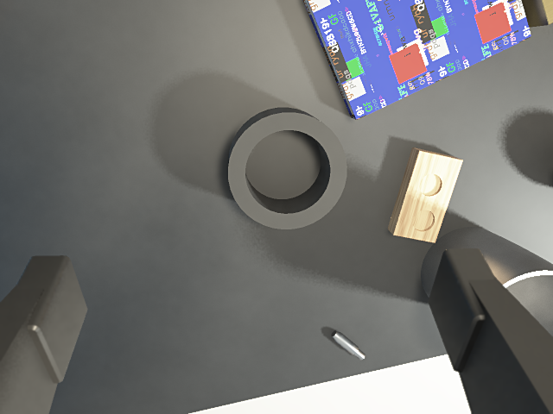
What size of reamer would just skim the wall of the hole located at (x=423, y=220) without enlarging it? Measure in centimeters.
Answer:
2.3
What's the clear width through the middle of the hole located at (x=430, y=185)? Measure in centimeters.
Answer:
2.3
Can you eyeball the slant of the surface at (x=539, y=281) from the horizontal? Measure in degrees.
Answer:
87
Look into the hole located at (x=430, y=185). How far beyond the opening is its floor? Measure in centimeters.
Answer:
0.4
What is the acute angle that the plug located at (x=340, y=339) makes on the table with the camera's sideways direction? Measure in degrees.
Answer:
43
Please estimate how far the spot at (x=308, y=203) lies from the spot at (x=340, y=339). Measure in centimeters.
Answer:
17.0
